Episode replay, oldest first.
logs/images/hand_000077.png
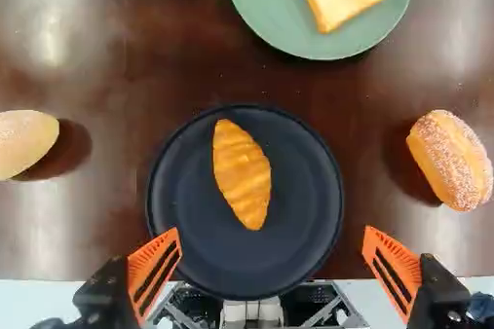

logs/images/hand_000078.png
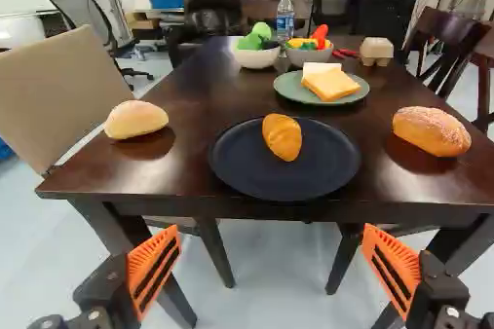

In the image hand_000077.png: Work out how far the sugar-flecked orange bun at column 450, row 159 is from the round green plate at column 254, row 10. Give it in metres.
From the sugar-flecked orange bun at column 450, row 159 to the round green plate at column 254, row 10 it is 0.314 m.

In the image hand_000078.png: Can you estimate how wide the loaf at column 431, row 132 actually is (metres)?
The estimated width of the loaf at column 431, row 132 is 0.073 m.

